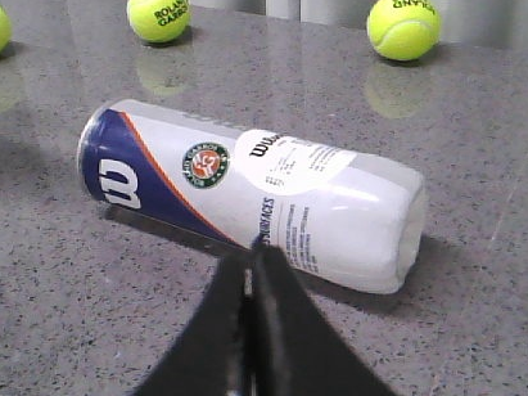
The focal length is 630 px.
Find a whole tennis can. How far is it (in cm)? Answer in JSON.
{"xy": [343, 210], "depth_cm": 33.3}
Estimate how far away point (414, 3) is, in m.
0.608
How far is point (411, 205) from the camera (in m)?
0.334
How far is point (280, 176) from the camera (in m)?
0.350
